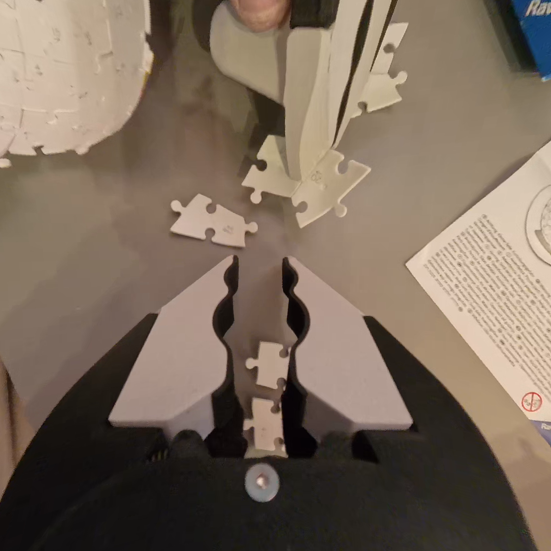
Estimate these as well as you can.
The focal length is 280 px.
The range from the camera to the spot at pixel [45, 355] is 0.145 meters.
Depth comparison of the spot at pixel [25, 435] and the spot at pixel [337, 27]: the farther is the spot at pixel [25, 435].
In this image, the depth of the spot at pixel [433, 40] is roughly 0.176 meters.
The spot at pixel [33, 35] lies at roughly 0.143 meters from the camera.
